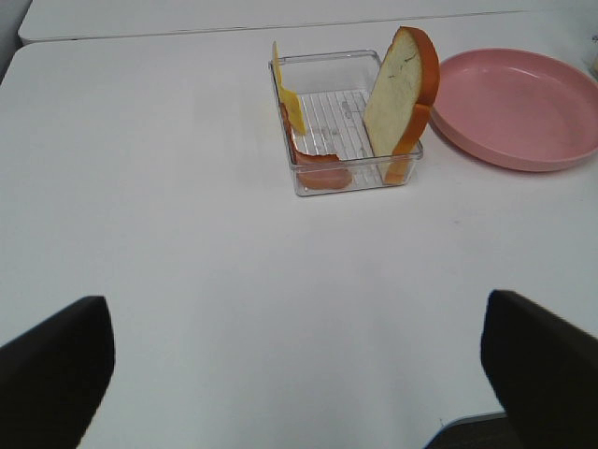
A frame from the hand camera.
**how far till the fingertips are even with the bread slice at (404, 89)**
approx. 34.9 cm

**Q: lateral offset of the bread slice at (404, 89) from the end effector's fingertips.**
right by 10.7 cm

